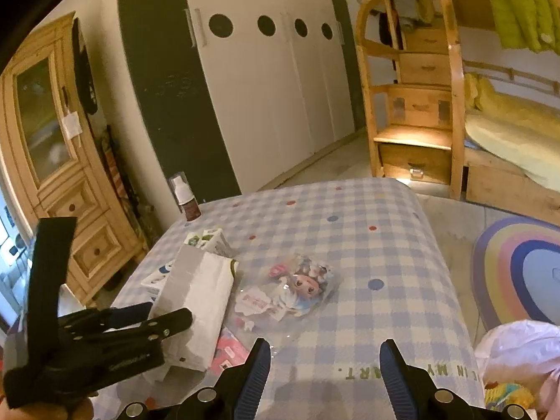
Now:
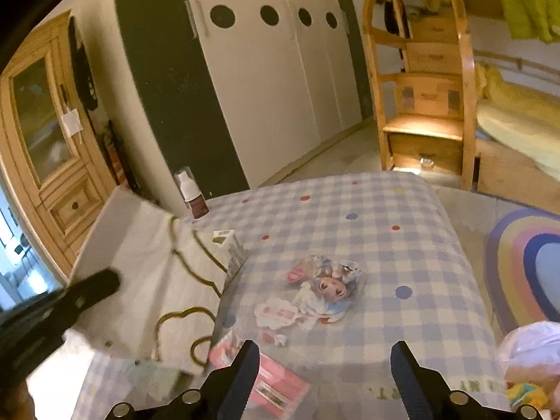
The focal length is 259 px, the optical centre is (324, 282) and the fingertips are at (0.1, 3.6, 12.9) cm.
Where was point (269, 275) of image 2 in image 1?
[254, 271]
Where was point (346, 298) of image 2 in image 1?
[316, 296]
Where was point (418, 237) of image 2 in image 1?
[394, 236]
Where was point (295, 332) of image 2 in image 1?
[264, 320]
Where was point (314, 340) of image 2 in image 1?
[284, 329]
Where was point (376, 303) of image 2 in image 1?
[349, 294]
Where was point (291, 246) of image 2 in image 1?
[276, 245]
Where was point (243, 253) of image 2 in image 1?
[230, 250]
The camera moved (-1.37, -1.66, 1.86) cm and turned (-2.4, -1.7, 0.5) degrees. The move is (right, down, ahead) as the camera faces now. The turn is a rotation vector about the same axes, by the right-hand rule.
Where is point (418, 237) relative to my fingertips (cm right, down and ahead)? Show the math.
In image 1: (394, 236)
Lens distortion: too large to triangulate
Depth by eye ≈ 26.4 cm
Right of the camera ≈ 10.2 cm
Down from the camera ≈ -4.8 cm
From the fingertips = (right, down, depth) − fingertips = (10.2, -4.8, 26.4) − (0.1, 3.6, 12.9) = (10.1, -8.4, 13.5) cm
Between the fingers? no
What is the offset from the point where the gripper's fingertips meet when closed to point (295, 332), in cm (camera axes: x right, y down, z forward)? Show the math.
In image 1: (264, 320)
Lens distortion: small
Without the rotation = (264, 320) rotated by (2.4, 1.7, -0.5) degrees = (273, 309)
Disparity in y = 309 − 332 = -23 px
Pixels from centre = 309 − 282 = 27 px
Depth = (focal length × move down − pixels from centre × move ahead) ÷ disparity = (259 × (-1.66) − 27 × 1.86) ÷ (-23) = (-429.94 − 50.22) ÷ (-23) = -480.16 ÷ (-23) = 20.9 cm
Right of the camera = (x − centre x) × depth ÷ focal length = (295 − 324) × 20.9 ÷ 259 = -2.3 cm
Down from the camera = (y − centre y) × depth ÷ focal length = (332 − 282) × 20.9 ÷ 259 = 4.0 cm
From the fingertips = (right, down, depth) − fingertips = (-2.3, 4.0, 20.9) − (0.1, 3.6, 12.9) = (-2.4, 0.4, 8.0) cm
Between the fingers? no
